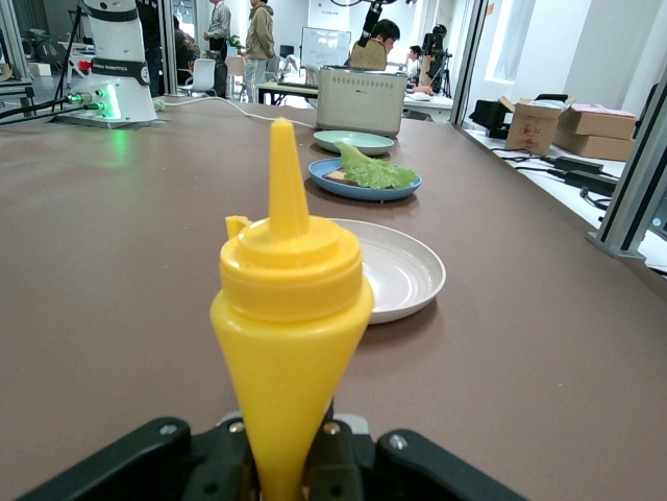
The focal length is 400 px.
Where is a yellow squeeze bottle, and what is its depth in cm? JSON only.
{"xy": [293, 307], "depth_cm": 8.9}
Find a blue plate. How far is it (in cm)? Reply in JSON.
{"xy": [320, 167], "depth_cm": 72.8}
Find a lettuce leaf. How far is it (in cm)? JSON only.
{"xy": [371, 172], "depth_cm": 64.6}
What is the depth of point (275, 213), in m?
0.10
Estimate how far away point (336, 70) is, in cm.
109.4
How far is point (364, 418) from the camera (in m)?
0.25
